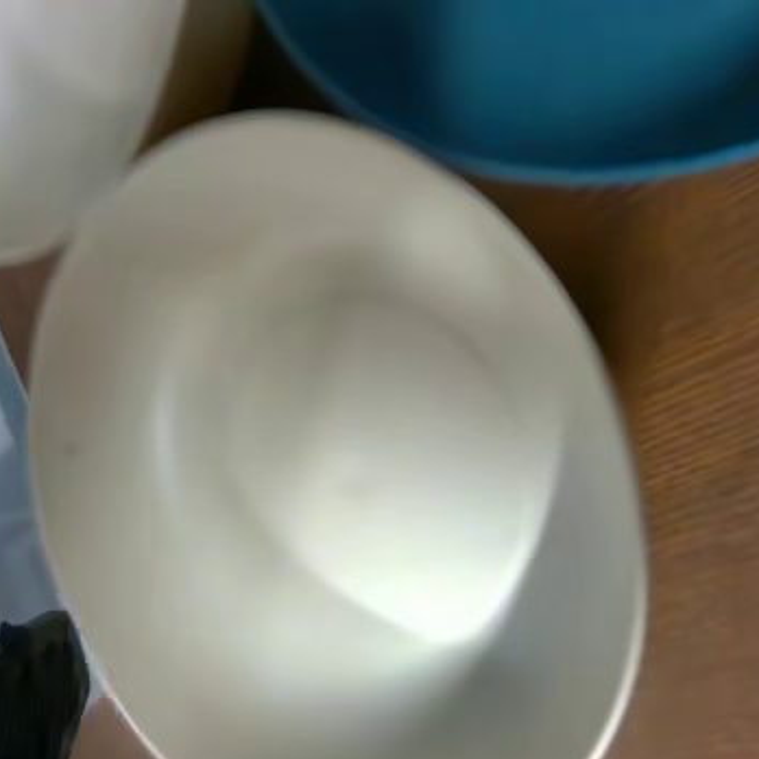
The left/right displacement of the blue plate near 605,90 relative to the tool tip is 4.5 cm to the right.
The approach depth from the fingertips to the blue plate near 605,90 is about 11.9 cm.
